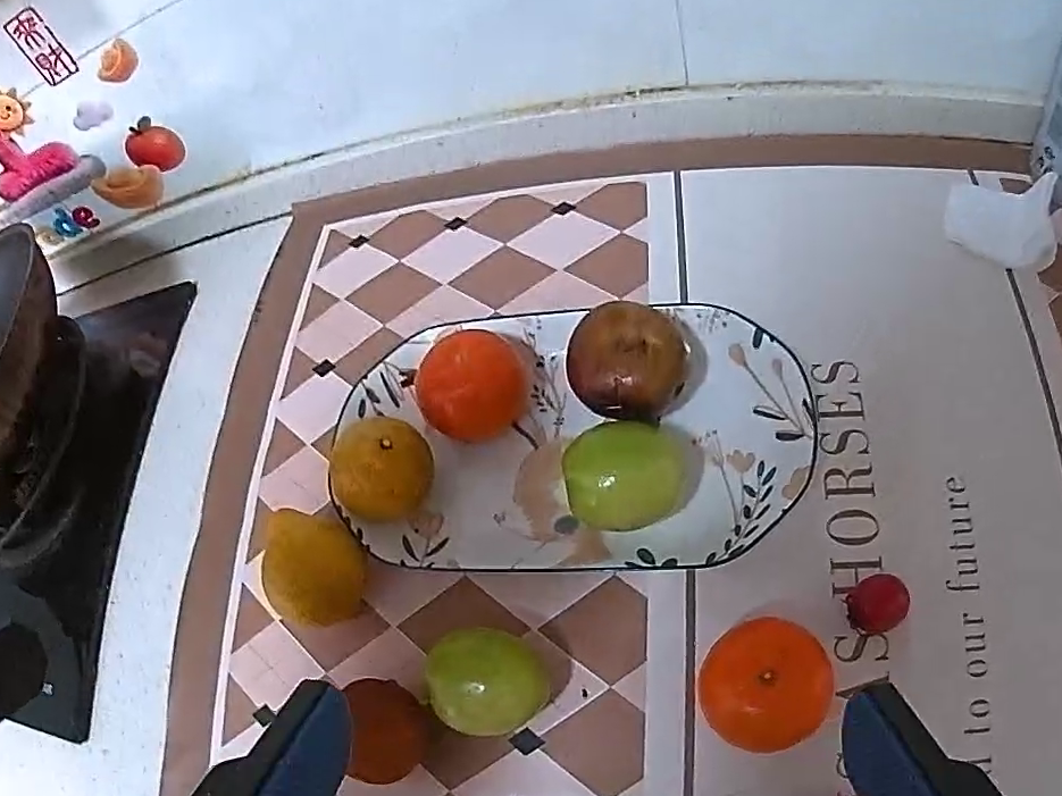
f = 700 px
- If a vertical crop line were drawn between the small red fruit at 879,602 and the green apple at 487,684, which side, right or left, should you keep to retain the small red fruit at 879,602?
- right
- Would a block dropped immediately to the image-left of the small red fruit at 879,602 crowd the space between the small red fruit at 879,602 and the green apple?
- yes
